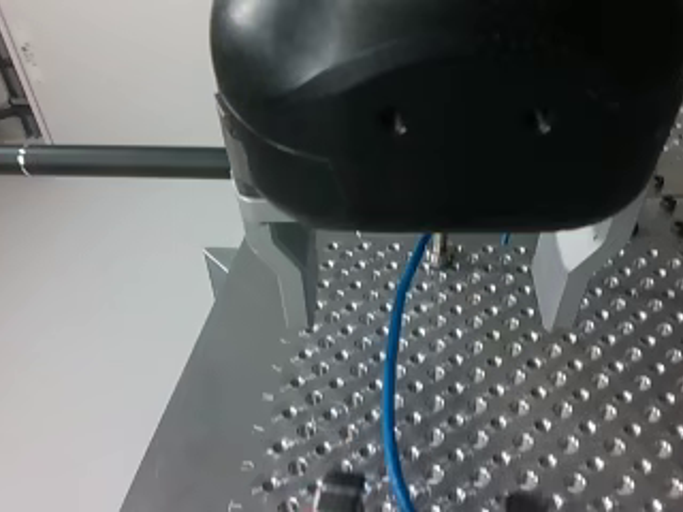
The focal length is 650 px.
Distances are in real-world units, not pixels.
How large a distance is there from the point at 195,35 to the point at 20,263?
710mm

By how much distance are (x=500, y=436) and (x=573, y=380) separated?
0.171 ft

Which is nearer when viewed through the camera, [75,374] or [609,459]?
[609,459]

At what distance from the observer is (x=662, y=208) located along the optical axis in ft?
1.419

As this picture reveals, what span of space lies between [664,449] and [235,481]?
0.623 feet

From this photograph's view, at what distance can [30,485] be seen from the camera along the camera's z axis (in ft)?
3.594

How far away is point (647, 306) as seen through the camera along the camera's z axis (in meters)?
0.358

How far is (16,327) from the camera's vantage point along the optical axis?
1.438 metres

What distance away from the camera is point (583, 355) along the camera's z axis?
1.078 feet

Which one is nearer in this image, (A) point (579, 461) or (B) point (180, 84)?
(A) point (579, 461)

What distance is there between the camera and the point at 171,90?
1.780m

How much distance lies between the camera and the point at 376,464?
0.286m

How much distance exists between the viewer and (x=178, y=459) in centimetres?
29.8

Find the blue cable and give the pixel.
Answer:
(391, 361)

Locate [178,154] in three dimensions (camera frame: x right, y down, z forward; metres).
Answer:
(-0.149, -0.092, 0.605)

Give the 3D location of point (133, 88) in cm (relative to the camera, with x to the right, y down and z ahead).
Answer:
(-55.7, -44.9, 179.2)

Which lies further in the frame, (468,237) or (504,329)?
(468,237)

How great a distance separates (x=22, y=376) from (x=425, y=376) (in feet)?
3.953
